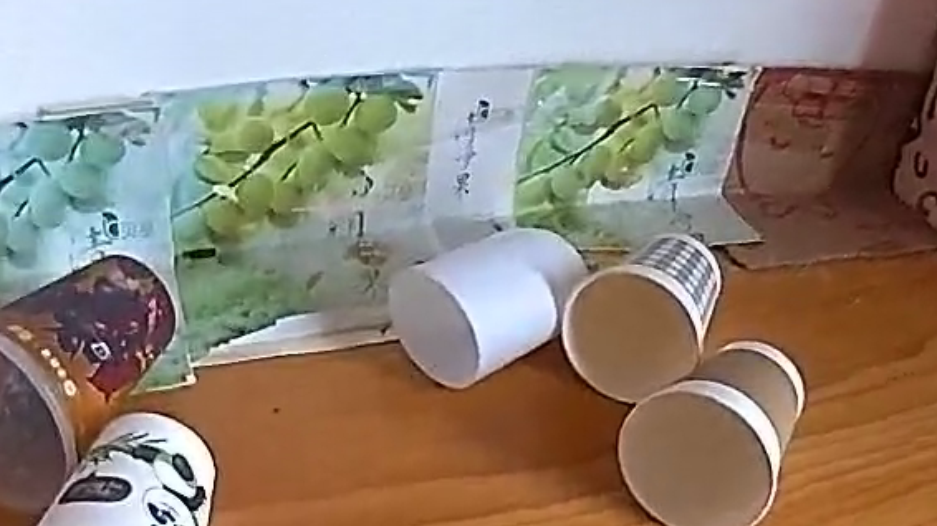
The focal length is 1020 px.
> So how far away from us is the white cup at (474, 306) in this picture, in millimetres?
480
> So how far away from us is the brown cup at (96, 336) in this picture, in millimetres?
404
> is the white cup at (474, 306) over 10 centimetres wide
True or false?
false
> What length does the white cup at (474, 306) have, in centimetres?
10.0
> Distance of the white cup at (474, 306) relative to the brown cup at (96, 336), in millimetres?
175
